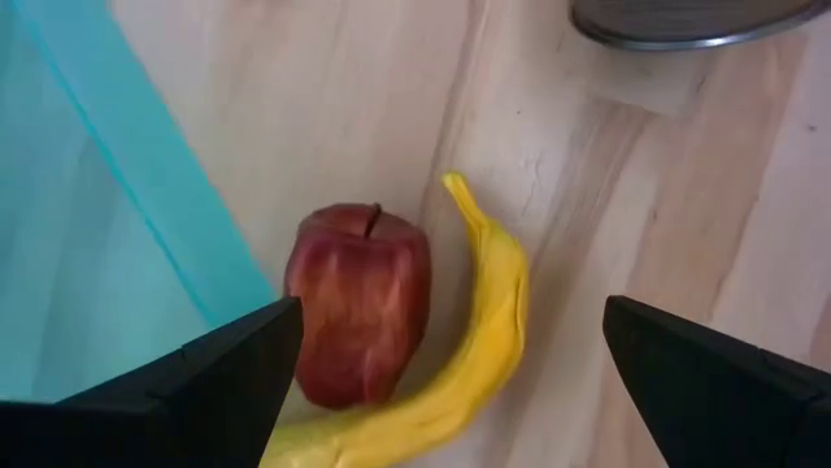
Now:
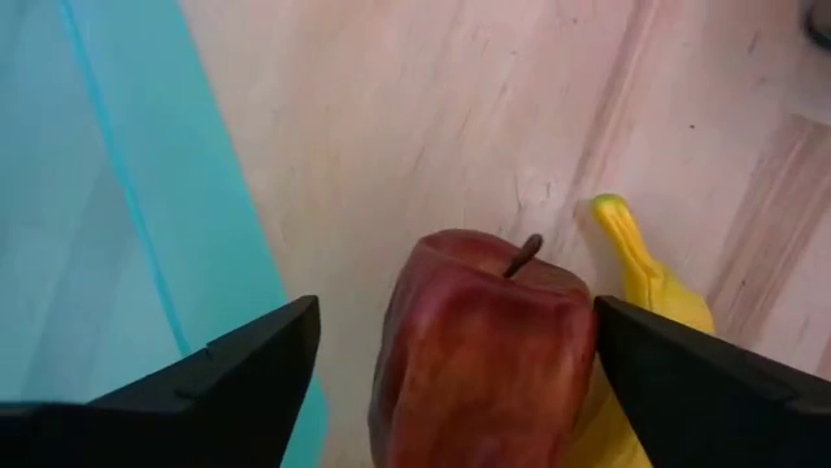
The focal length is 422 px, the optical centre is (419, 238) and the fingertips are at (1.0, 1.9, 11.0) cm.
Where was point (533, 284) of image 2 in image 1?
[376, 238]
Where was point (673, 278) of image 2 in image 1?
[497, 227]
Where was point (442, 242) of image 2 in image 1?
[324, 214]
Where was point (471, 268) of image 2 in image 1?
[338, 231]
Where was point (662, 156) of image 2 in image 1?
[498, 137]
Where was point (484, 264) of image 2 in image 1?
[352, 227]
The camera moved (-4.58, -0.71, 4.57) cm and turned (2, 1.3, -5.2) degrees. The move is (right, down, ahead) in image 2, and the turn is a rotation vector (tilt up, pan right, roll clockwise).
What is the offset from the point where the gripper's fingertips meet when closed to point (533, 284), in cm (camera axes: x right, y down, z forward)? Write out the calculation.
Same point in image 1: (376, 238)
Lens distortion: small
Without the rotation = (376, 238) rotated by (-2, -1.3, 5.2) degrees = (366, 248)
Parallax in x = 366 - 533 = -167 px
Pixels from centre = 366 - 419 = -53 px
Depth = (focal length * move right - pixels from centre * move ahead) / parallax = (422 * (-4.58) - (-53) * 4.57) / (-167) = (-1932.76 - (-242.21)) / (-167) = -1690.55 / (-167) = 10.1 cm
Right of the camera = (x - centre x) * depth / focal length = (533 - 419) * 10.1 / 422 = 2.7 cm
Down from the camera = (y - centre y) * depth / focal length = (284 - 238) * 10.1 / 422 = 1.1 cm
From the fingertips = (right, down, depth) - fingertips = (2.7, 1.1, 10.1) - (1.0, 1.9, 11.0) = (1.7, -0.8, -0.9) cm
Between the fingers? maybe
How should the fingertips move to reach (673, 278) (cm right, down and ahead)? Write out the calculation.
Same point in image 1: (497, 227)
Lens distortion: small
Without the rotation = (497, 227) rotated by (-2, -1.3, 5.2) degrees = (487, 248)
Parallax in x = 487 - 673 = -186 px
Pixels from centre = 487 - 419 = 68 px
Depth = (focal length * move right - pixels from centre * move ahead) / parallax = (422 * (-4.58) - 68 * 4.57) / (-186) = (-1932.76 - 310.76) / (-186) = -2243.52 / (-186) = 12.1 cm
Right of the camera = (x - centre x) * depth / focal length = (673 - 419) * 12.1 / 422 = 7.3 cm
Down from the camera = (y - centre y) * depth / focal length = (278 - 238) * 12.1 / 422 = 1.1 cm
From the fingertips = (right, down, depth) - fingertips = (7.3, 1.1, 12.1) - (1.0, 1.9, 11.0) = (6.3, -0.8, 1.1) cm
Between the fingers? no
